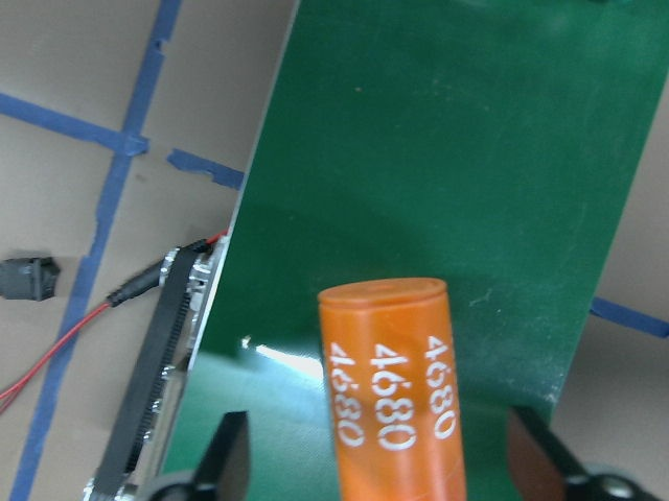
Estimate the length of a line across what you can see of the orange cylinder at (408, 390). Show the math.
True size ≈ 4.3 cm
Endpoints: (329, 399), (456, 386)
Apparent size = √((456 - 329)² + (399 - 386)²) = 128 px
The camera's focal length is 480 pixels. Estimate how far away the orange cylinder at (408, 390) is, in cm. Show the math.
Distance from the camera = focal length × true size / apparent size = 480 × 4.3 / 128 = 16.1 cm
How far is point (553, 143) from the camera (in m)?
0.19
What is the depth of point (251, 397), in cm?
18.6
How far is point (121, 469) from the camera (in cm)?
20.9
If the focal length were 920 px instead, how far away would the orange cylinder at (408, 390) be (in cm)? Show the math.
Distance from the camera = focal length × true size / apparent size = 920 × 4.3 / 128 = 30.9 cm
